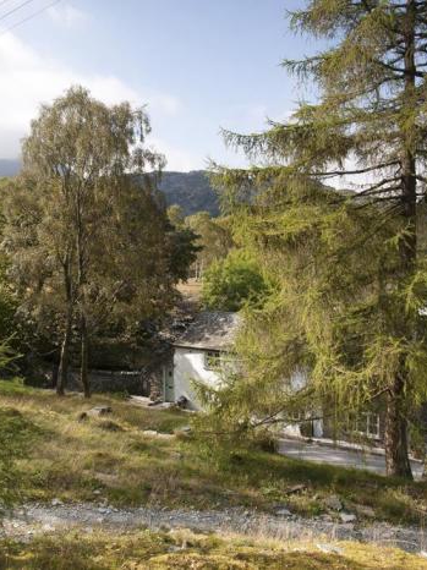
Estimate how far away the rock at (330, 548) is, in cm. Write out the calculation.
Edges: (316, 546), (341, 549)
Real size ≈ 29.6 cm
Apparent size = √((341 − 316)² + (549 − 546)²) = 25 px
Focal length ≈ 480 px
Distance from the camera = focal length × real size ÷ apparent size = 480 × 29.6 ÷ 25 = 568.3 cm
